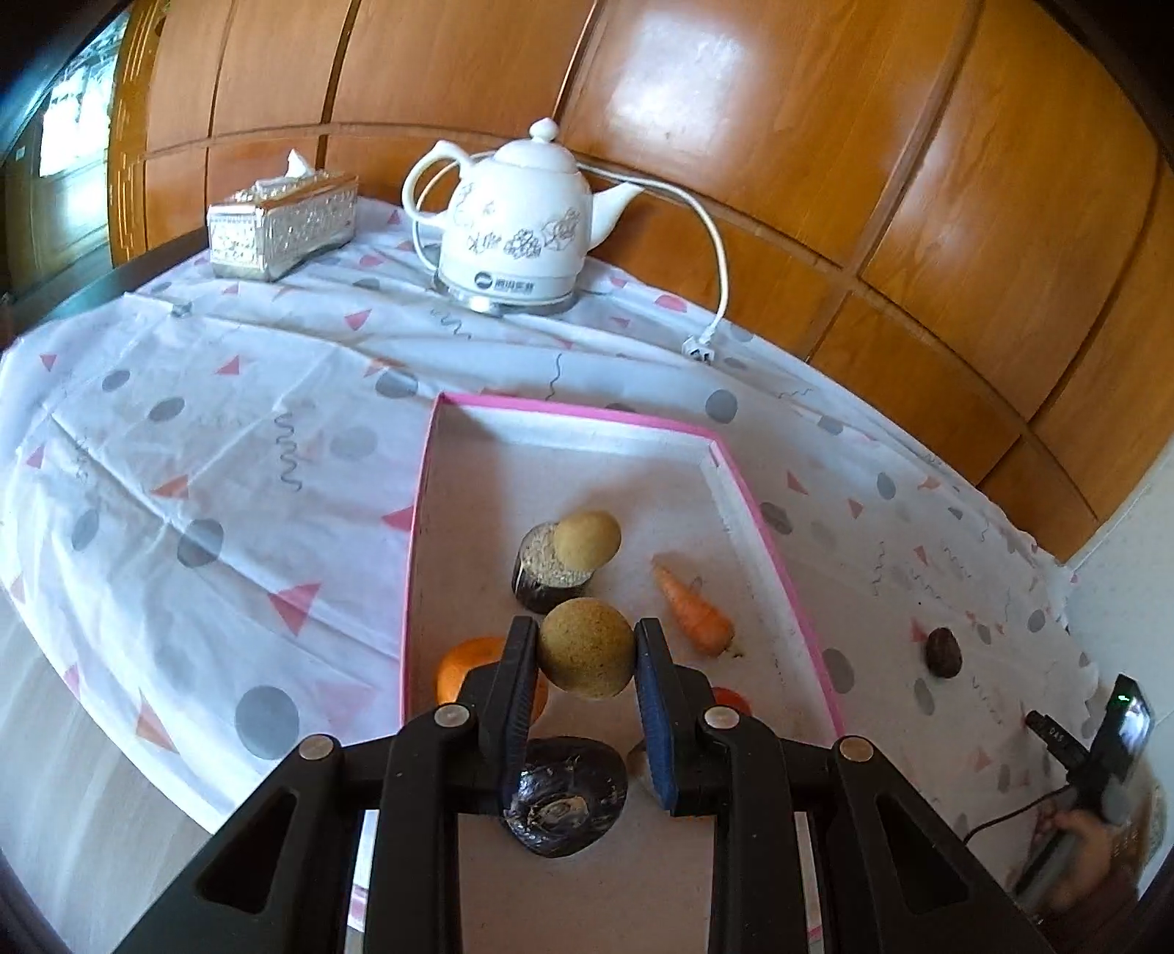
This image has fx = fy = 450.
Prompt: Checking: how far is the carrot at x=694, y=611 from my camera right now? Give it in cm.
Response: 20.9

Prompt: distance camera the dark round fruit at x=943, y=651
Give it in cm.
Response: 25.4

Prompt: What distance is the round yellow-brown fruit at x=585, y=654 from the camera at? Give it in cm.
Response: 10.5

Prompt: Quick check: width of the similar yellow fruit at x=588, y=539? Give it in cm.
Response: 2.8

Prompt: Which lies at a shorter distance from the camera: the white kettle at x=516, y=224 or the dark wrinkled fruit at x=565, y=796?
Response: dark wrinkled fruit

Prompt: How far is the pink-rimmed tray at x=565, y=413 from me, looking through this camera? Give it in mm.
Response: 269

